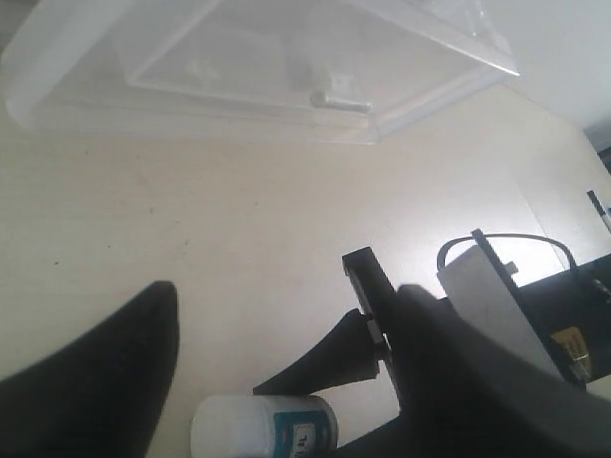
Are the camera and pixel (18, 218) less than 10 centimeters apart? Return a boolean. False
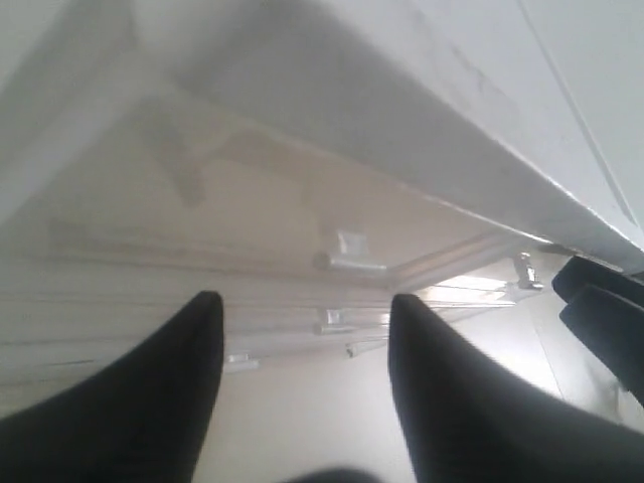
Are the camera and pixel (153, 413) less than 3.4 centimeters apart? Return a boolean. False
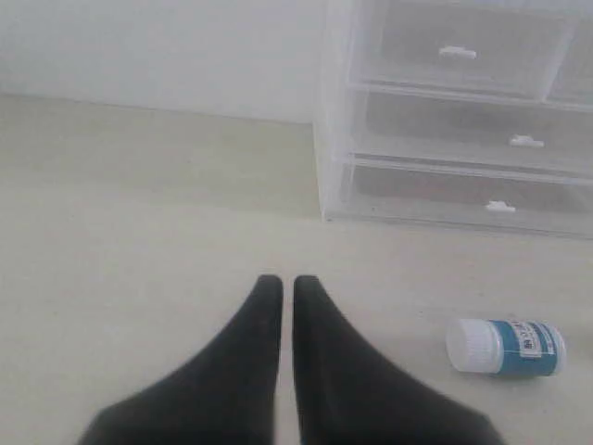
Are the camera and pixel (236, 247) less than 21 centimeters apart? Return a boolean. False
